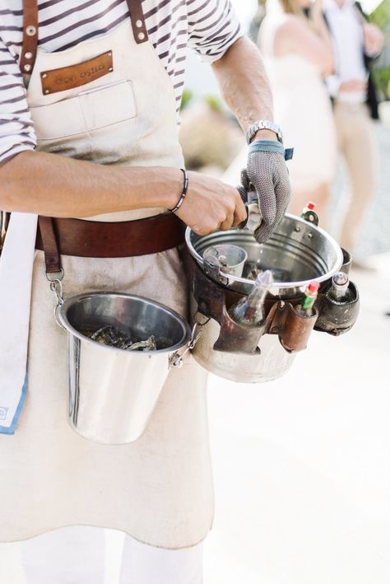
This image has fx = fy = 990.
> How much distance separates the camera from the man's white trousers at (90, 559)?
2.24 m.
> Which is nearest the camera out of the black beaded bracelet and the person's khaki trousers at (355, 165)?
The black beaded bracelet.
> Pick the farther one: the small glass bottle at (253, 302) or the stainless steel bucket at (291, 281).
The stainless steel bucket.
